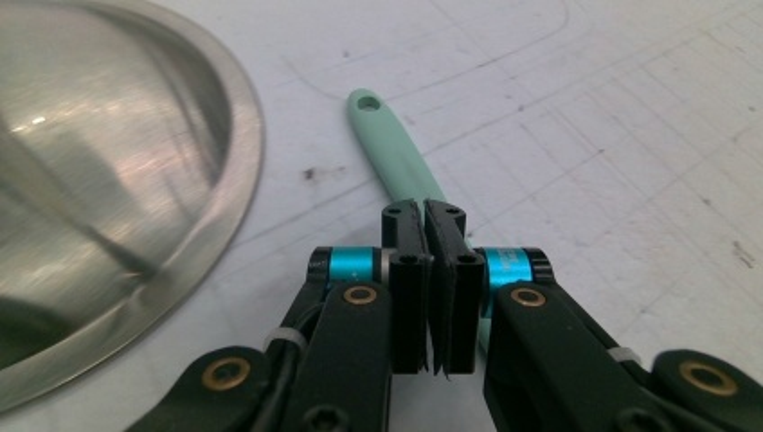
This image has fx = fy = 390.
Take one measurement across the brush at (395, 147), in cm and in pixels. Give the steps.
Actual size ≈ 1.6 cm
Opposite edges: (372, 161), (411, 139)
Size in the image = sqrt((411 - 372)^2 + (161 - 139)^2) = 45 px
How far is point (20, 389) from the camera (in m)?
0.085
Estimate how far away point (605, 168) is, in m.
0.143
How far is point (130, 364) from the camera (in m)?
0.091
